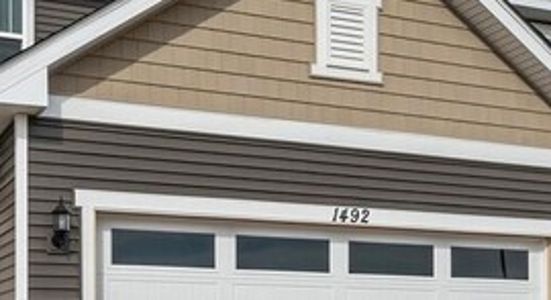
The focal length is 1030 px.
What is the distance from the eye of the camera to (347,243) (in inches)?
386

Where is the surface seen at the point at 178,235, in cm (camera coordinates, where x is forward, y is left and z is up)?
(898, 85, -75)

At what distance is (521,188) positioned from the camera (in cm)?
1070

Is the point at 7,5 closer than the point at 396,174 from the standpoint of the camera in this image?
No

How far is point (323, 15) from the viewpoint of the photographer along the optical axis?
32.0ft

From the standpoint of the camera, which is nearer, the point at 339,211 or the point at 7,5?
the point at 339,211

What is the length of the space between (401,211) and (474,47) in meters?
1.87

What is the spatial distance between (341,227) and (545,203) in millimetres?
2397

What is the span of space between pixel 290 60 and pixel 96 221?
239 cm

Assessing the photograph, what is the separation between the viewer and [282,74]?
9.50 meters

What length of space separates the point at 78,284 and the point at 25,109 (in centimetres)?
150

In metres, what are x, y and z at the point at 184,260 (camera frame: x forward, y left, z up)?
(8.98, 0.80, -0.97)

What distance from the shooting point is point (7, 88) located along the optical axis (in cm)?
806

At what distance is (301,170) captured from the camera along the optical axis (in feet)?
31.1

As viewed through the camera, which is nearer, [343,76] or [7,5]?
[343,76]

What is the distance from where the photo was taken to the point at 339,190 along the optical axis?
31.8ft

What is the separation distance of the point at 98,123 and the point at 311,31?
2.28 meters

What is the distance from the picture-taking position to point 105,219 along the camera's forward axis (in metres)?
8.65

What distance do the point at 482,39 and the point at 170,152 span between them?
3604 millimetres

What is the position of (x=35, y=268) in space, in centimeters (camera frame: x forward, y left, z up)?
(818, 194, -96)

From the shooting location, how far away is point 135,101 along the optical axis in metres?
8.79
